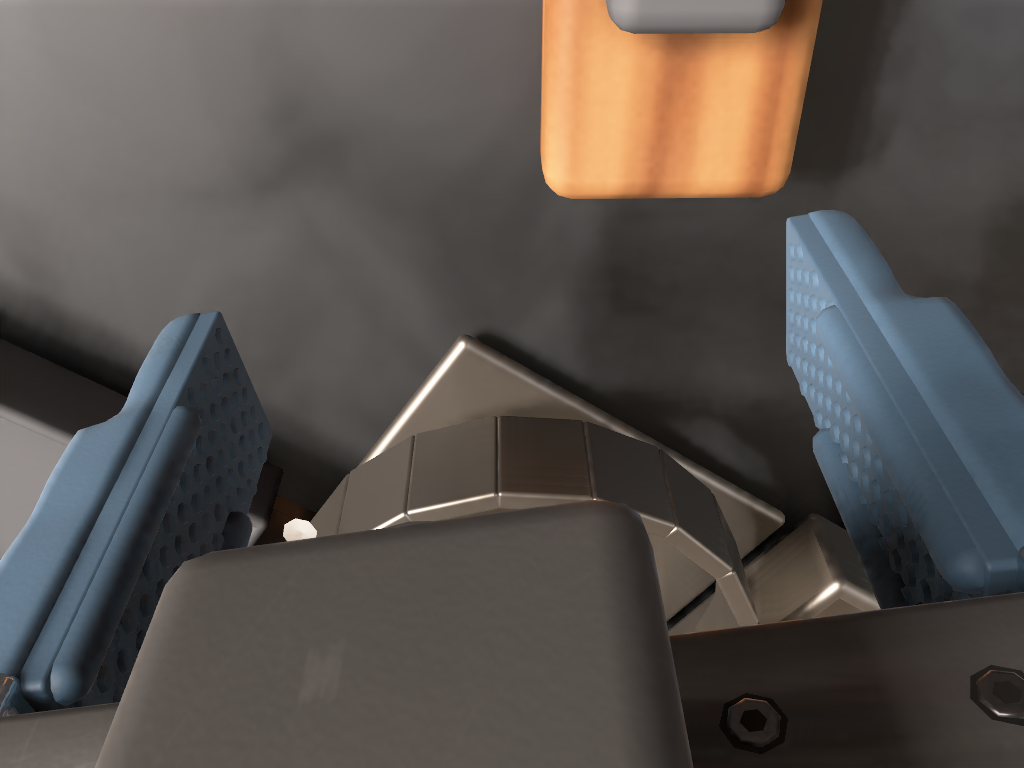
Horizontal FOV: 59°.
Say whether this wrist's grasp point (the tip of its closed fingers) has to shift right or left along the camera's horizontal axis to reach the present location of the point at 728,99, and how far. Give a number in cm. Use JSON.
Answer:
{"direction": "right", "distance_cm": 4.1}

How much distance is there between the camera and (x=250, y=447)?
0.519 feet

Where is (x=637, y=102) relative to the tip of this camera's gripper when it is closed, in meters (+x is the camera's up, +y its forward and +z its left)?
(0.043, 0.010, -0.024)

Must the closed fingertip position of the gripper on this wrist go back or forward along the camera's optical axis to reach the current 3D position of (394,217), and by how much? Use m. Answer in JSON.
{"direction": "forward", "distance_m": 0.047}

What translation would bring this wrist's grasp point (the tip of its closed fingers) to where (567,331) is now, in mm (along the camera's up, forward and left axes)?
(4, 65, -14)

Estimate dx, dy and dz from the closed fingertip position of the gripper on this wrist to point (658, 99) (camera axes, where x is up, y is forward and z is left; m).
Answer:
(0.044, 0.009, -0.028)

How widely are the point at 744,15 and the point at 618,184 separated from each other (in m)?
0.04

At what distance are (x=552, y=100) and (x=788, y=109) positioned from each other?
0.145ft

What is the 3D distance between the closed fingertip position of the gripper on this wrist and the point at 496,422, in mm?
61

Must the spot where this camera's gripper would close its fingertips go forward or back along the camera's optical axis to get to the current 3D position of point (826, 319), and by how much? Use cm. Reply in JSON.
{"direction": "back", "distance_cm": 3.6}

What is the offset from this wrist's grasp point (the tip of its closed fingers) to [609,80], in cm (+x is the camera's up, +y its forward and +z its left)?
(4.7, 0.7, -1.8)

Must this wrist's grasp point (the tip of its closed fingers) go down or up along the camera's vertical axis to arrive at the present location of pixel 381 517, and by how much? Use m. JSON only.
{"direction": "down", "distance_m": 0.039}

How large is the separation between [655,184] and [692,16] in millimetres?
35

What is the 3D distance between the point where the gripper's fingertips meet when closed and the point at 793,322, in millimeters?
48

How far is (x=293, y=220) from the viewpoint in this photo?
0.20 meters

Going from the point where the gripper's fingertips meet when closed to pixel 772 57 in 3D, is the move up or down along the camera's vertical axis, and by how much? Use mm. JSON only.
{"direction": "up", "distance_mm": 50}

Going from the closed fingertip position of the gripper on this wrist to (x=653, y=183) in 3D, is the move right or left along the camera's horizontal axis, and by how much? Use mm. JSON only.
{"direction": "right", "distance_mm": 28}

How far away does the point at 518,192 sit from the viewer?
0.20m

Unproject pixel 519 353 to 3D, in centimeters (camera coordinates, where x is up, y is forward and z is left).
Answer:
(0.8, 22.7, -0.2)

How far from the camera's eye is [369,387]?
0.23 meters
